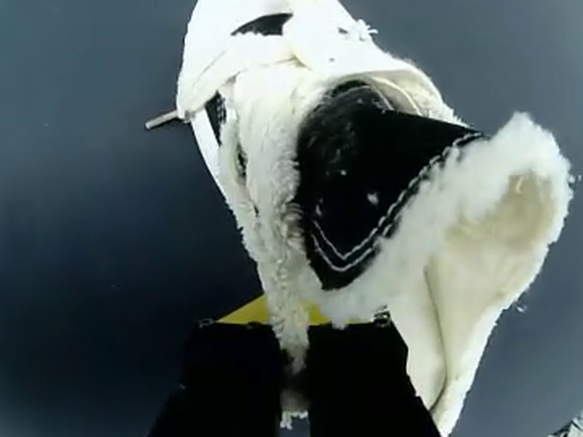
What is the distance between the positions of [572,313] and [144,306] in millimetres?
312

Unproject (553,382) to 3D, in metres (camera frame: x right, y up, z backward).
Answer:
(0.218, -0.152, -0.204)

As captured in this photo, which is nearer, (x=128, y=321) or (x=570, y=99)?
(x=128, y=321)

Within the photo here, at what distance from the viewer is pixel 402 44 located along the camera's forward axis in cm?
19.0

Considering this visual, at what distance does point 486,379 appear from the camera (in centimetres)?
19.4

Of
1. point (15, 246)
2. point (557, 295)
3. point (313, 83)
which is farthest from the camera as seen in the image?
point (557, 295)

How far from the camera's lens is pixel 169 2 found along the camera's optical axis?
0.173 m

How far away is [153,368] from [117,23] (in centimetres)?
20.8

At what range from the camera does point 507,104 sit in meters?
0.199

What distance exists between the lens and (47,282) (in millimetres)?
163

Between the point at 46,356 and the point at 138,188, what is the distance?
0.421 ft

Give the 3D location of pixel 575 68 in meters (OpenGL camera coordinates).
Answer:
(0.267, 0.126, -0.213)

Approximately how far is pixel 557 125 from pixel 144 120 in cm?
29.8

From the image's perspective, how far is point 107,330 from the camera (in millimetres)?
167

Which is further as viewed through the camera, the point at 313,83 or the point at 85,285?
the point at 85,285

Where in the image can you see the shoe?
[342,159]

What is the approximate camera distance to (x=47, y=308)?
0.163m

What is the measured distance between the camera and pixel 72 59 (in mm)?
166
